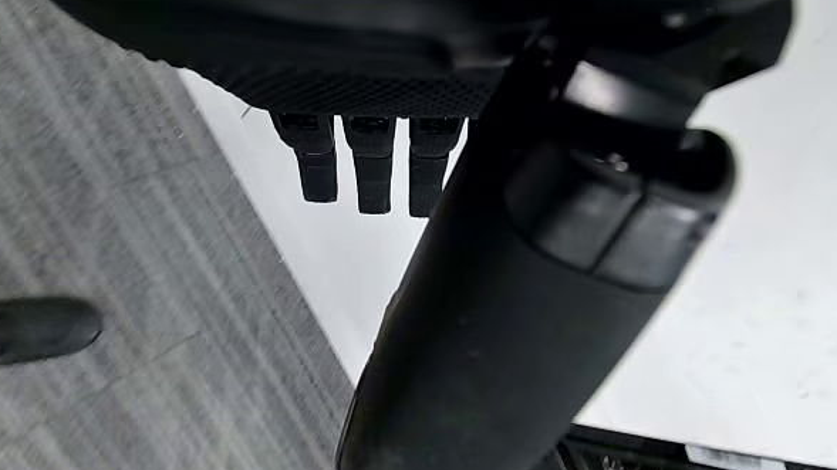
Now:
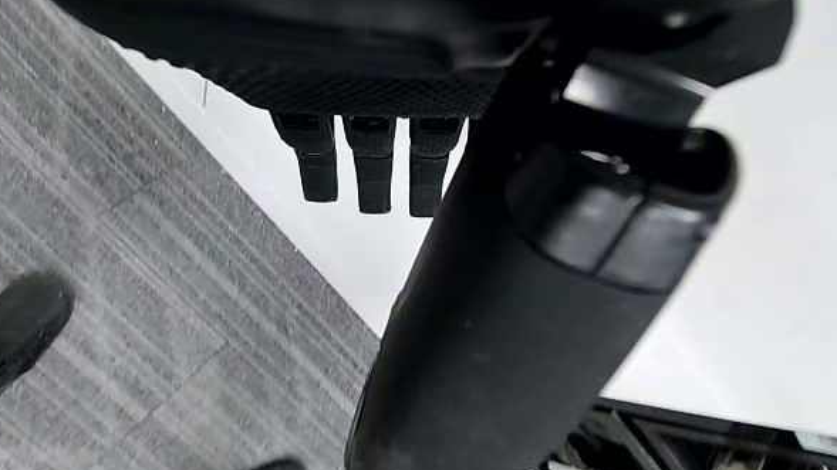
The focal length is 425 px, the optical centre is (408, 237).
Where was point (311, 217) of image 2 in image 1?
[314, 230]
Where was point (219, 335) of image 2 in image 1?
[194, 323]
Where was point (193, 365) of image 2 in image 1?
[163, 346]
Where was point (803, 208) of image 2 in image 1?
[701, 263]
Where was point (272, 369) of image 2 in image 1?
[235, 366]
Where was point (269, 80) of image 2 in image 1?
on the gripper
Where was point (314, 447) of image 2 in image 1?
[257, 451]
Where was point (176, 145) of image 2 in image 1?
[198, 143]
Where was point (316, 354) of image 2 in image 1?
[279, 359]
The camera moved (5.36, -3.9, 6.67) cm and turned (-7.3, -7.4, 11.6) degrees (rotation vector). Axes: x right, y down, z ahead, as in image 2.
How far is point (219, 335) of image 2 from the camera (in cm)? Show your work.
Match in image 1: (194, 323)
Lens distortion: small
Corrected for the turn = (194, 323) rotated by (7.3, 7.4, -11.6) degrees = (277, 298)
Disparity in x = 277 − 219 = 58 px
Pixels from centre = 277 − 408 = -131 px
Depth = (focal length × move right − pixels from centre × move ahead) ÷ disparity = (425 × 5.36 − (-131) × 6.67) ÷ 58 = (2278 − (-873.77)) ÷ 58 = 3151.77 ÷ 58 = 54.3 cm
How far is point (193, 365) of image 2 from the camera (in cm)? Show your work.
Match in image 1: (163, 346)
Lens distortion: small
Corrected for the turn = (163, 346) rotated by (7.3, 7.4, -11.6) degrees = (256, 323)
Disparity in x = 256 − 193 = 63 px
Pixels from centre = 256 − 408 = -152 px
Depth = (focal length × move right − pixels from centre × move ahead) ÷ disparity = (425 × 5.36 − (-152) × 6.67) ÷ 63 = (2278 − (-1013.84)) ÷ 63 = 3291.84 ÷ 63 = 52.3 cm
